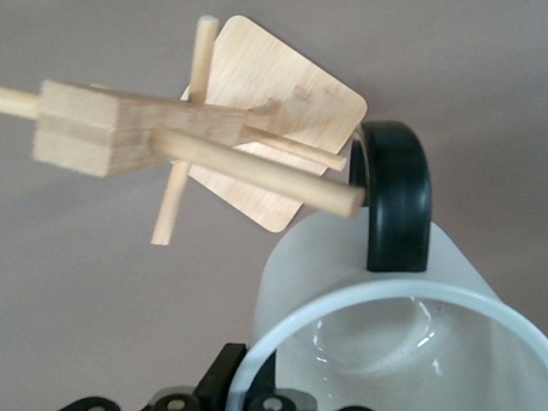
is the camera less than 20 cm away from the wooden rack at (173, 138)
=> yep
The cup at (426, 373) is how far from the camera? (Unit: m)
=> About 0.192 m.
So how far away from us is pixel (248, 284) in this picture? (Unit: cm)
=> Pixel (248, 284) sits about 50.3 cm away.
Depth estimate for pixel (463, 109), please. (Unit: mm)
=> Maybe 445 mm.
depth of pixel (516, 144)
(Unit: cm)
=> Pixel (516, 144) sits about 44.3 cm away.
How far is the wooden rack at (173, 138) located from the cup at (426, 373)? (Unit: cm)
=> 13.9 cm
